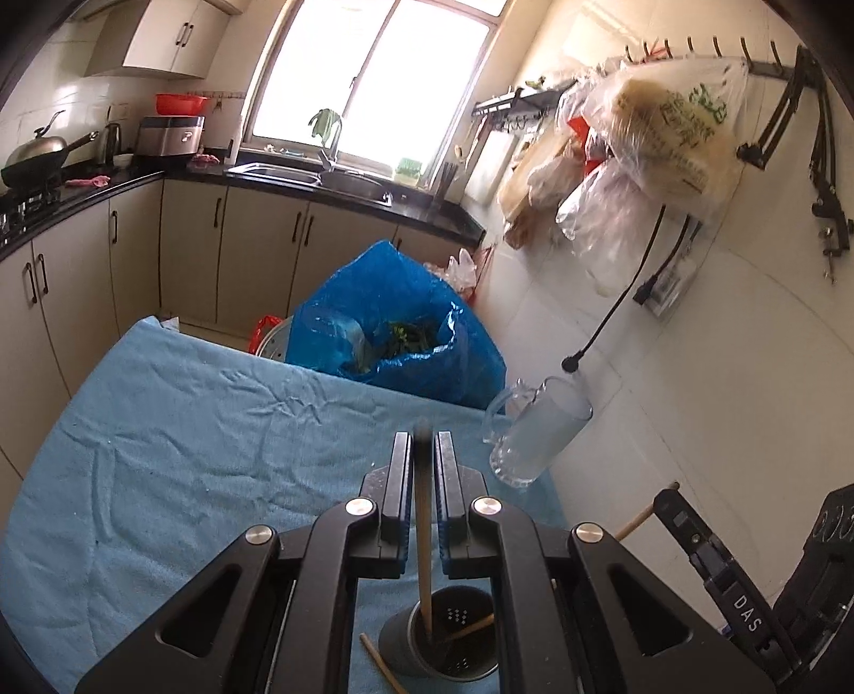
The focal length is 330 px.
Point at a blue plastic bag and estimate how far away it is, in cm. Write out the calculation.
Location: (339, 331)
Edge pixels: (312, 296), (492, 341)
Span in the image = sqrt((492 - 312)^2 + (341 - 296)^2) = 186 px
Physical span: about 39.8 cm
Depth = focal length * physical span / span in the image = 330 * 39.8 / 186 = 70.6 cm
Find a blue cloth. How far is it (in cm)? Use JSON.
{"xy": [188, 442], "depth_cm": 29.1}
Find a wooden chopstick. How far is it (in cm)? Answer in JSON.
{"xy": [363, 637], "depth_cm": 20.9}
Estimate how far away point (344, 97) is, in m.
1.33
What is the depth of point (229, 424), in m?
0.34
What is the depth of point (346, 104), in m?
1.35
